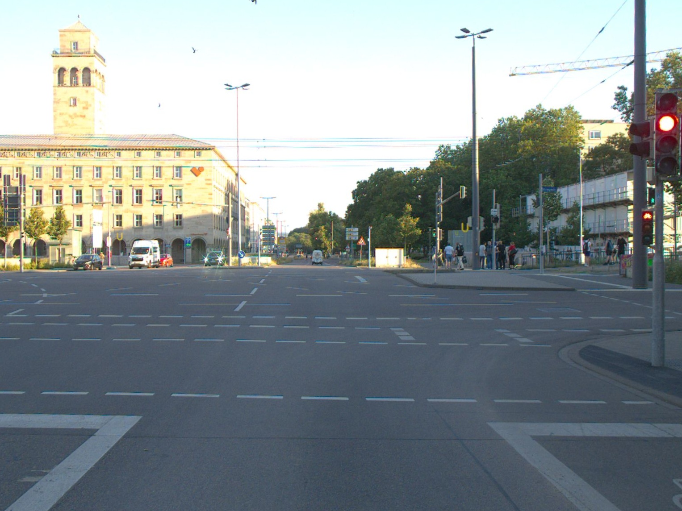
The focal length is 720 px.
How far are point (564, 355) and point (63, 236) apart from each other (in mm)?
73808

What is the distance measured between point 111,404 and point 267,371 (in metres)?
2.47

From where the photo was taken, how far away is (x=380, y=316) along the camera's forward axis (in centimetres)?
1652

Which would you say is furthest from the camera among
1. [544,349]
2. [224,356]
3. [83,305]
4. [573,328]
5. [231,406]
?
[83,305]

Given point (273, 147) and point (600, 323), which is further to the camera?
point (273, 147)

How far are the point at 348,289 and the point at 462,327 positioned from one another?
11.0m

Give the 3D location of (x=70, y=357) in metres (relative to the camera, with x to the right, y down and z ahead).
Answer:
(-3.82, 1.37, 10.06)

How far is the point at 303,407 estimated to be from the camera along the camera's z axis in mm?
7313

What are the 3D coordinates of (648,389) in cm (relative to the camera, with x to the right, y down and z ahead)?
(358, 149, 852)

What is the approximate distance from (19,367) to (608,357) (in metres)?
8.30

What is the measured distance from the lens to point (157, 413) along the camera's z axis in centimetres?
676

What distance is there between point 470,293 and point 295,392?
52.2 ft

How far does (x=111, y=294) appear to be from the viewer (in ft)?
76.1

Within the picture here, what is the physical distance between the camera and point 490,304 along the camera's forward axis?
19.4 m

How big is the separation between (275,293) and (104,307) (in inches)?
247

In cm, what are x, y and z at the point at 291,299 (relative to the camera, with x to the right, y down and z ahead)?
(-144, 123, 2103)

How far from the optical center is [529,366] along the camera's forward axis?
33.1 feet

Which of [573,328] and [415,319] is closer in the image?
[573,328]

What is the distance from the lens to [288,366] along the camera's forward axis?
9720mm

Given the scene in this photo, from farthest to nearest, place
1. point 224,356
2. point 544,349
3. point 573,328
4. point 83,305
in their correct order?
1. point 83,305
2. point 573,328
3. point 544,349
4. point 224,356

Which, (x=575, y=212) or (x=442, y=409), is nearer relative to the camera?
(x=442, y=409)

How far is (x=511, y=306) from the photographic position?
18642 millimetres

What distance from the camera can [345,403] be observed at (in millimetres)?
7535
